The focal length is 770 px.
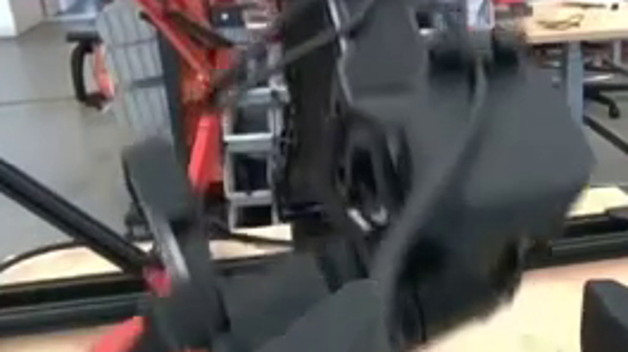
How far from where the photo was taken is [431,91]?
266mm

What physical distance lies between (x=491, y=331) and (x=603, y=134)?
310.8 cm

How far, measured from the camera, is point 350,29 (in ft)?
1.248

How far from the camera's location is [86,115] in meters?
4.383

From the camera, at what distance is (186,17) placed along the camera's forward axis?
648 mm

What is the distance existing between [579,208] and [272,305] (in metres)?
0.650

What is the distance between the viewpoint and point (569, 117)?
0.254m

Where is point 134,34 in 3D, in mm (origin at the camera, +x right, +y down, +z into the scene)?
(-607, -487, 2752)

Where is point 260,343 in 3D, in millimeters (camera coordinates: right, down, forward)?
(-19, 62, 290)

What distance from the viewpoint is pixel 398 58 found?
1.190 feet

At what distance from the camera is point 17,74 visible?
5.264 metres

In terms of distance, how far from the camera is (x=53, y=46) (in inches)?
225.78

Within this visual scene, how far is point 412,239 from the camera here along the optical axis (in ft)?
0.899

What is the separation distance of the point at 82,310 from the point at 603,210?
0.554 m

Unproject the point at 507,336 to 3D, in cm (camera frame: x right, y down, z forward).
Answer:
(17.1, 14.1, 66.3)
